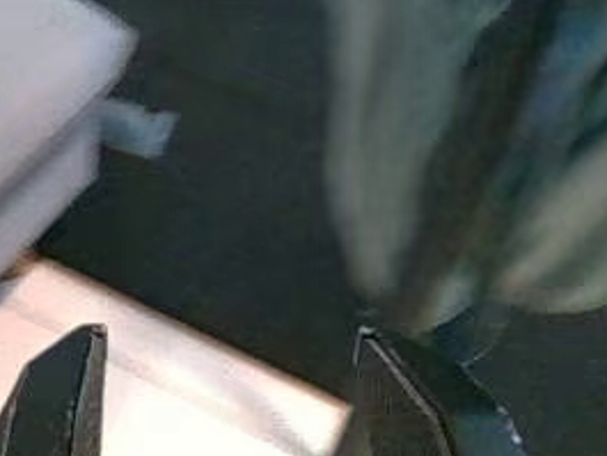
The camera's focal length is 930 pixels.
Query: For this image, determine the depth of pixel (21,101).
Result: About 68.2 cm
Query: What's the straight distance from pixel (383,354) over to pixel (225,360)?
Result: About 80.1 cm
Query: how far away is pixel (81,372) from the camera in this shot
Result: About 9.1 cm
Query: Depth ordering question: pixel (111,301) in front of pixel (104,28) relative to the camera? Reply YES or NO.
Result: NO
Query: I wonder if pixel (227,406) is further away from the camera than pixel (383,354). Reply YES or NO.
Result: YES
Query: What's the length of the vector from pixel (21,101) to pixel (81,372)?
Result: About 63.2 cm
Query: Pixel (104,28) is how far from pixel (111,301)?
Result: About 28.4 cm
